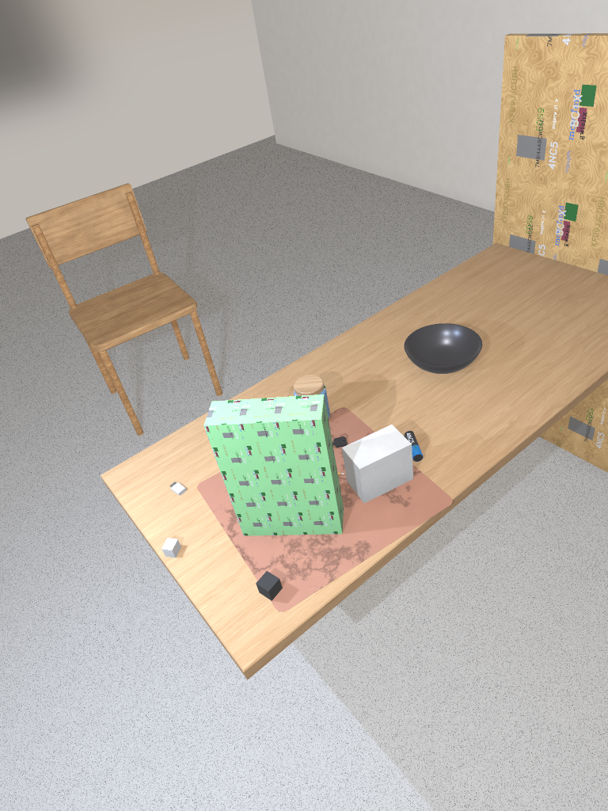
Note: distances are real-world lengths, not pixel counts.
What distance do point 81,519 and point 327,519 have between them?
1.40 meters

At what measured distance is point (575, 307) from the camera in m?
1.45

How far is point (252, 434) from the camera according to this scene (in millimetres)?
882

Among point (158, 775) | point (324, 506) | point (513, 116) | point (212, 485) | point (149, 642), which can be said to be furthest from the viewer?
point (149, 642)

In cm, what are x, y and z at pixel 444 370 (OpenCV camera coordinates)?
(31.3, -7.8, 127.1)

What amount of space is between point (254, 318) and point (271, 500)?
6.962 feet

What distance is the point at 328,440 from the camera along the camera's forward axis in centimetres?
90.7

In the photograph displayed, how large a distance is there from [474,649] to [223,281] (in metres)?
2.51

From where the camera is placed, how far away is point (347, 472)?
1.09 meters

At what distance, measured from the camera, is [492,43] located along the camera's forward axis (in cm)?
302.3

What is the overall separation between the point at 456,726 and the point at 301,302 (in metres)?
2.17

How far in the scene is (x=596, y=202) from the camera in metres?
1.46

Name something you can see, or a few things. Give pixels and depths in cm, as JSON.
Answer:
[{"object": "bowl", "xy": [442, 348], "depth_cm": 139.2}, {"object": "block", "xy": [171, 547], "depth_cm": 103.3}]

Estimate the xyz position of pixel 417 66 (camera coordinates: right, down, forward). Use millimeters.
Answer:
(703, -2099, 3533)

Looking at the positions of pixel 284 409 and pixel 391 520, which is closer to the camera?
pixel 284 409

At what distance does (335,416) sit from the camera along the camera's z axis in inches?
50.09

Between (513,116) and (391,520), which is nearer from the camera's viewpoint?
(391,520)

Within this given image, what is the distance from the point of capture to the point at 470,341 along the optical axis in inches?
53.30
